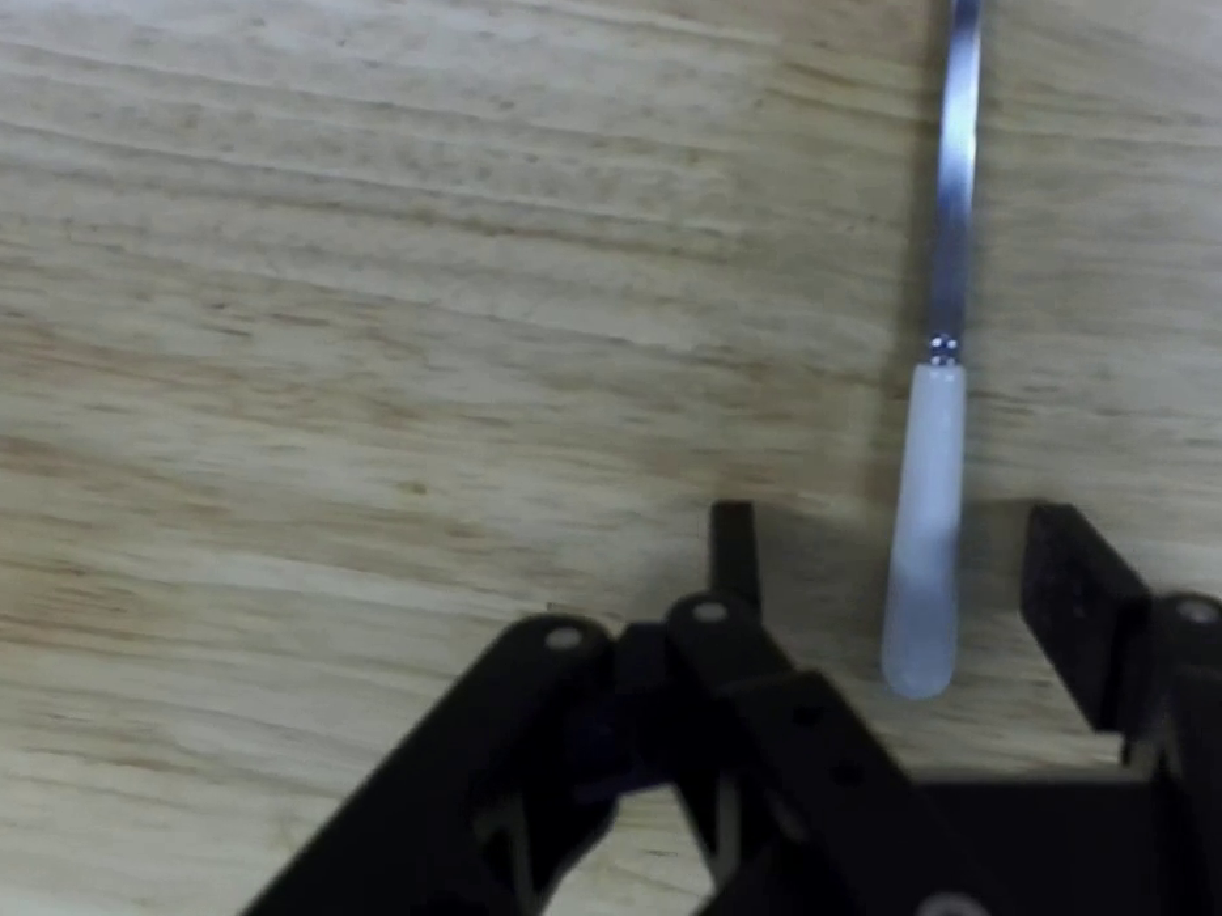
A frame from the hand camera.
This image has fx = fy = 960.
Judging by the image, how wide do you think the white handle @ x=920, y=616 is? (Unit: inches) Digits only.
0.4
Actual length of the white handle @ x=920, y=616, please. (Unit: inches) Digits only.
2.3
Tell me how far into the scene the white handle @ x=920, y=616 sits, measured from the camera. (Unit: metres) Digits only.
0.166
